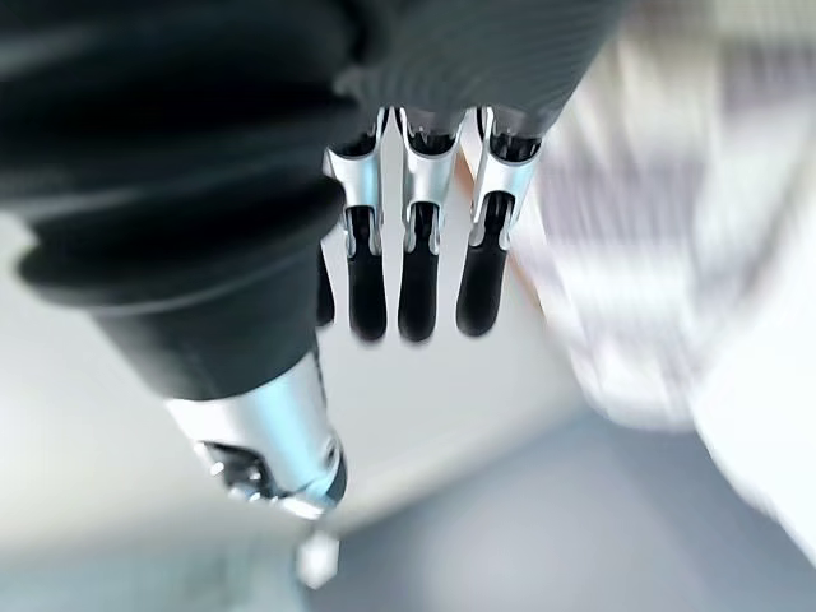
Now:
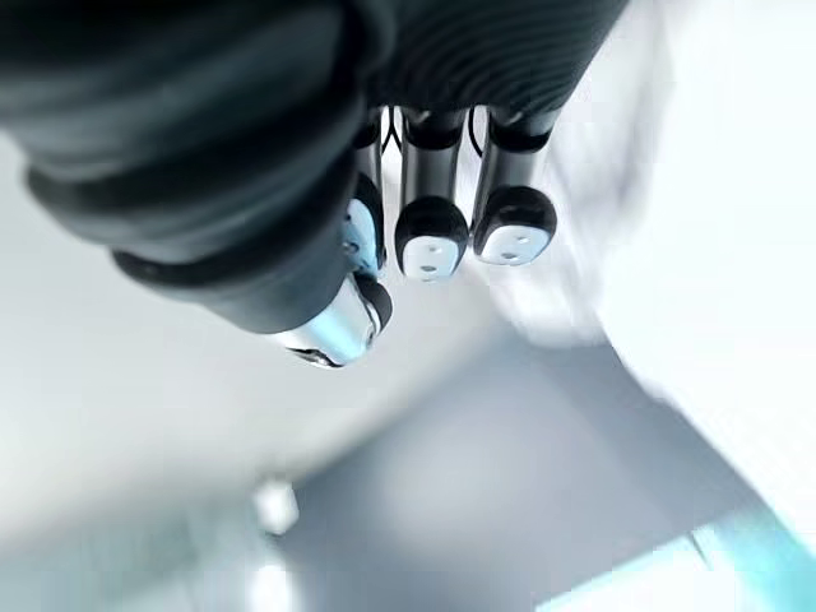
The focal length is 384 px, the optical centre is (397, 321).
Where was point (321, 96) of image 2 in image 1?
on the gripper
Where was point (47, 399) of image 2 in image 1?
[138, 408]
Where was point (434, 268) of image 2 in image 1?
moved
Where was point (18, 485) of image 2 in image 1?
[89, 487]
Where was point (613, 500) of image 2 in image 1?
out of view
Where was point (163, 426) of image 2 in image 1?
hidden
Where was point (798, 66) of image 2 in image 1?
out of view
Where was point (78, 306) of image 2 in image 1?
hidden
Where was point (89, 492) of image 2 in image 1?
[149, 507]
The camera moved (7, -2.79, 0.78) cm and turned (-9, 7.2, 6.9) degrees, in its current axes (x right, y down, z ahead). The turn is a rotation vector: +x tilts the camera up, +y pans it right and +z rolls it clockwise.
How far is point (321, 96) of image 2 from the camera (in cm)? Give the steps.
Same point in image 1: it moves with the camera, so can't triangulate
Estimated depth ≈ 5.7 cm
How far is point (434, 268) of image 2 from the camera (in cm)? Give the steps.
Same point in image 1: it moved, so can't triangulate
Estimated depth ≈ 15.8 cm
